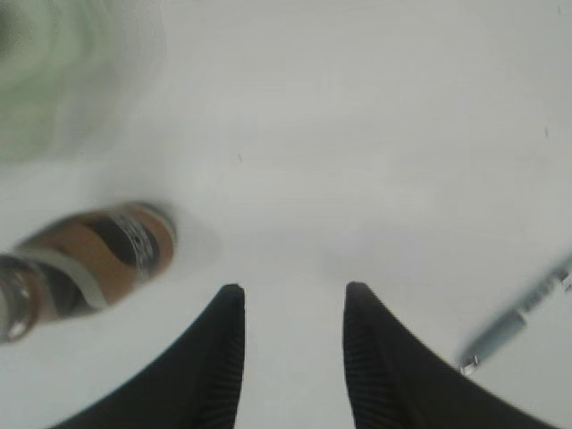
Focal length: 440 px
would 4 centimeters of forward travel leave the gripper short of the coffee bottle seen at 86,261
Yes or no? -> yes
would 20 centimeters of forward travel leave the gripper short of the grey pen seen at 509,325
Yes or no? -> no
Could you work out how far sideways the hand has to go to line up with the coffee bottle seen at 86,261 (centimeters)? -> left: 9.8
How far sideways must you move the gripper to be aligned with the grey pen seen at 509,325 (centimeters)? -> right: 14.2
